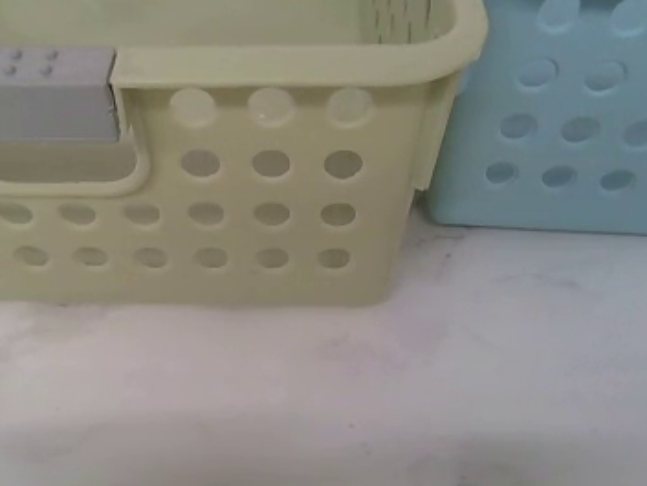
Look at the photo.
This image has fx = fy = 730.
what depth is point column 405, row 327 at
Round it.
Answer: Looks like 19 cm.
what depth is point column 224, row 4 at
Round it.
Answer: Looks like 29 cm.
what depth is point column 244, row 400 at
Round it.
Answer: Looks like 17 cm.
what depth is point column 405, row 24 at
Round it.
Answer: Looks like 19 cm.
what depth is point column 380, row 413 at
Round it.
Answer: Looks like 17 cm.
